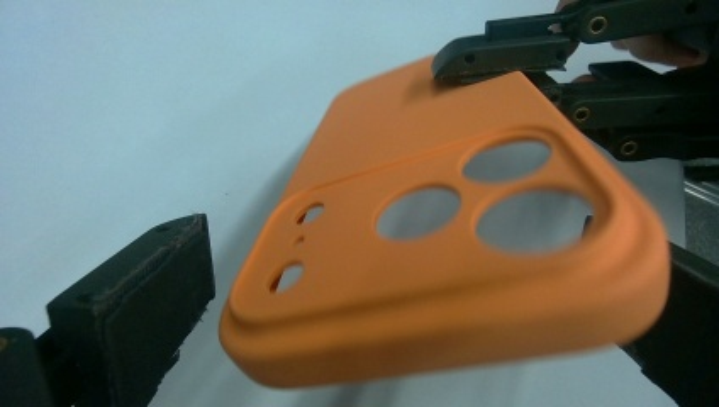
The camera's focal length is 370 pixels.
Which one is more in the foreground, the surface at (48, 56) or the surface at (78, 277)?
The surface at (78, 277).

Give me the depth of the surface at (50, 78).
About 233 millimeters.

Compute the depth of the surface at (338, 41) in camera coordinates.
About 300 millimeters.

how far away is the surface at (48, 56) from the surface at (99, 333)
About 279 millimeters.

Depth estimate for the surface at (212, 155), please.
About 220 millimeters.

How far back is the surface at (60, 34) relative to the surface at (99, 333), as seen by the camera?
About 202 millimeters.

